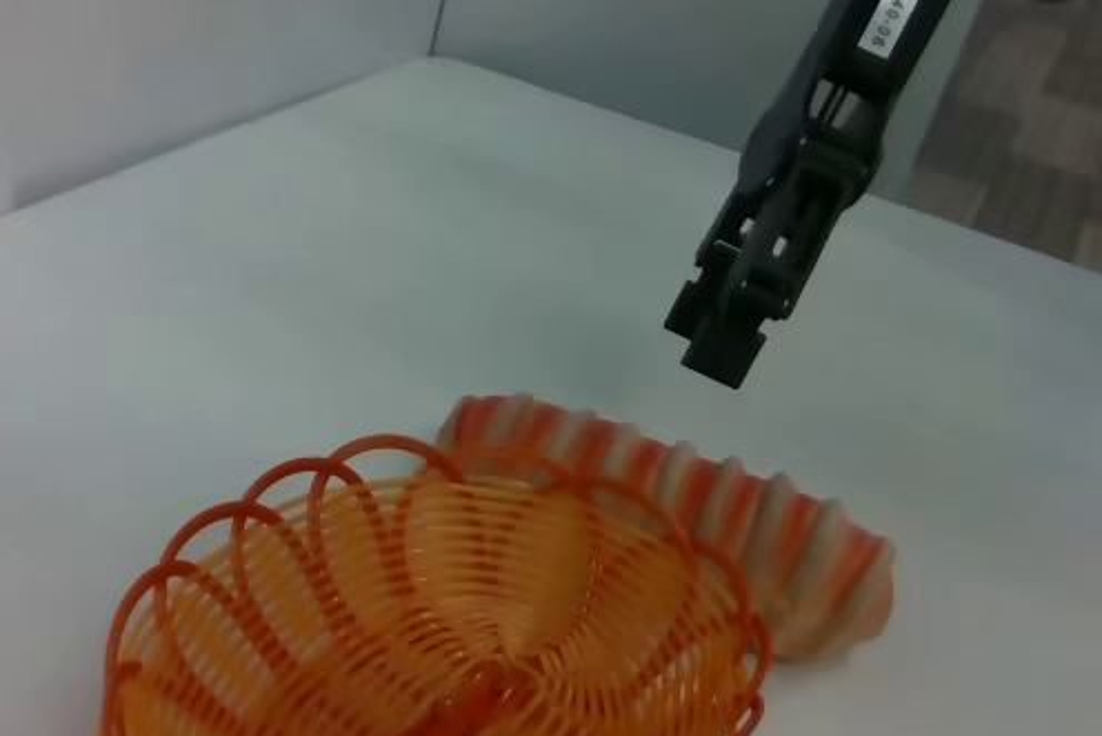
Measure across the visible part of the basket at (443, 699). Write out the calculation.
True size ~ 14.1 cm
Edge pixels: (105, 693), (758, 693)
Size in the image = 758 - 105 = 653 px
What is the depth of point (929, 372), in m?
0.565
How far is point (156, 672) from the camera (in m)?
0.289
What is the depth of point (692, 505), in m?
0.383
